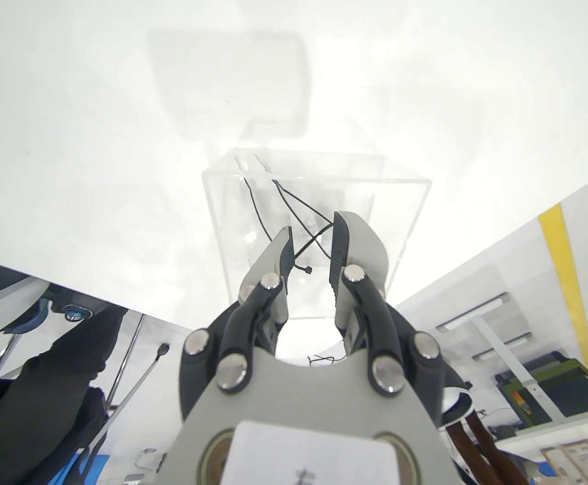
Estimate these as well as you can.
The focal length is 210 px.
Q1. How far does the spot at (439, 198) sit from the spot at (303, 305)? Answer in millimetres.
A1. About 140 millimetres apart.

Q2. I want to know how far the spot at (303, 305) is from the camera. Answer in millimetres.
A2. Roughly 186 millimetres.

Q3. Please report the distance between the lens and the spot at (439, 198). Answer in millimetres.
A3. The camera is 141 millimetres from the spot at (439, 198).

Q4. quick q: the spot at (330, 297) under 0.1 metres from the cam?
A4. no

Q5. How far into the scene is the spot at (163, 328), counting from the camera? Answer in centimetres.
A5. Maybe 122.2 centimetres.

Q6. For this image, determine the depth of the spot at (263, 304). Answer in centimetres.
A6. Roughly 7.7 centimetres.

